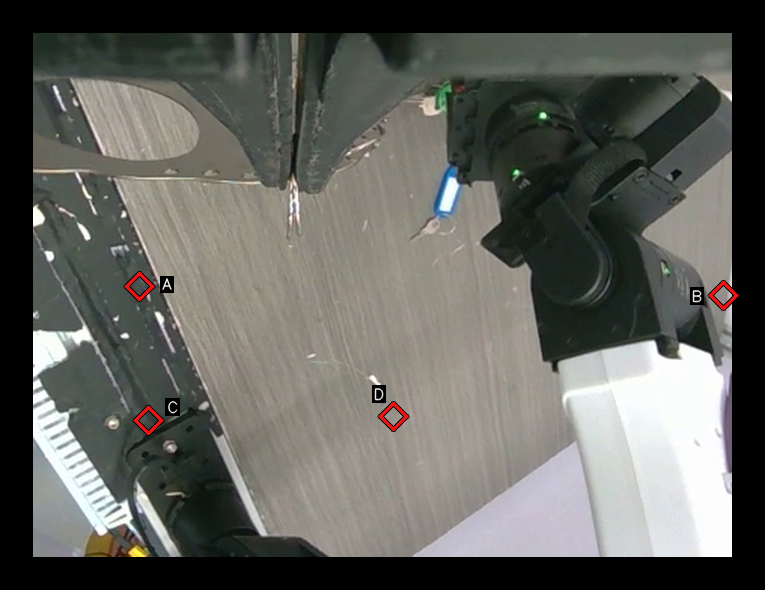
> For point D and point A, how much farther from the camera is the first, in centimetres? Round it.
around 23 cm
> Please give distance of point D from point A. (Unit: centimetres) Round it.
around 32 cm
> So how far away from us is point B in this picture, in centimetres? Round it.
around 97 cm
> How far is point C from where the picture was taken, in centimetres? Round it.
around 50 cm
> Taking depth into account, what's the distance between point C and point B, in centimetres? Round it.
around 81 cm
